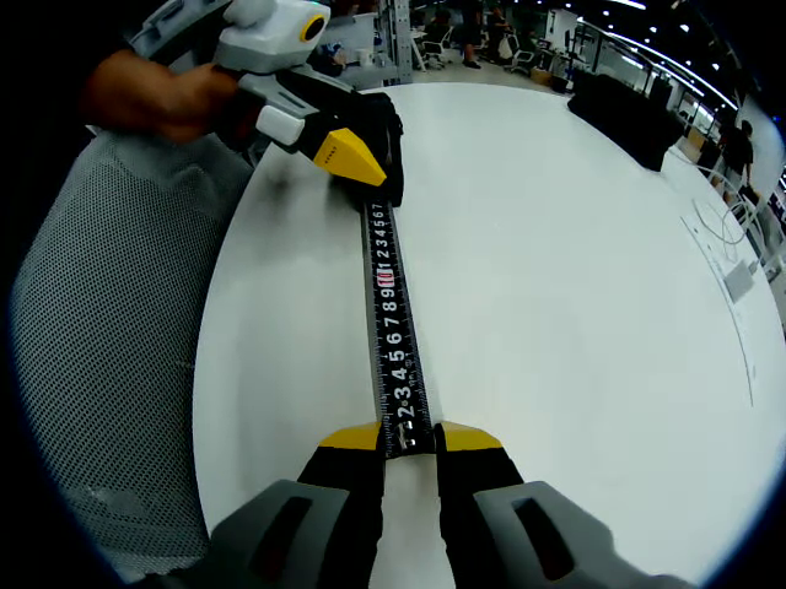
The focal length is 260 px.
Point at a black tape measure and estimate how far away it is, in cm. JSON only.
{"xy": [402, 404], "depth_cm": 11.8}
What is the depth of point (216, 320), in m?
0.166
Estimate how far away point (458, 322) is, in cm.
15.4
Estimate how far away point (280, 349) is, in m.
0.152
